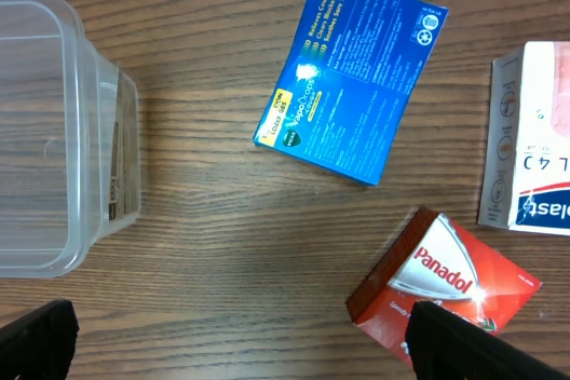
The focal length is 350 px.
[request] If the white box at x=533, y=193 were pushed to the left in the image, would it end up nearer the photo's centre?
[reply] yes
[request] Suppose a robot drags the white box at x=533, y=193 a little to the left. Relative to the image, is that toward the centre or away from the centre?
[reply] toward the centre
